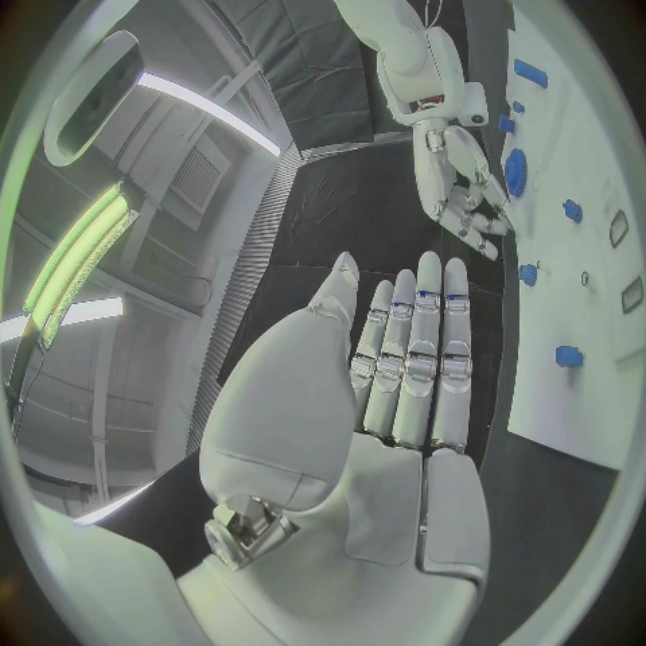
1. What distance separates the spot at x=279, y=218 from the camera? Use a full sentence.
The spot at x=279, y=218 sits 1.2 m from the camera.
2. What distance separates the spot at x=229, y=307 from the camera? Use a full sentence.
The spot at x=229, y=307 sits 1.3 m from the camera.
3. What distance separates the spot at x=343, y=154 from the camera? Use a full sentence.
The spot at x=343, y=154 sits 1.1 m from the camera.
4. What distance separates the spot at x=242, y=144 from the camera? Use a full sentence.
The spot at x=242, y=144 sits 1.8 m from the camera.
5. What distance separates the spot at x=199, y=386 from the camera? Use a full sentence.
The spot at x=199, y=386 sits 1.4 m from the camera.
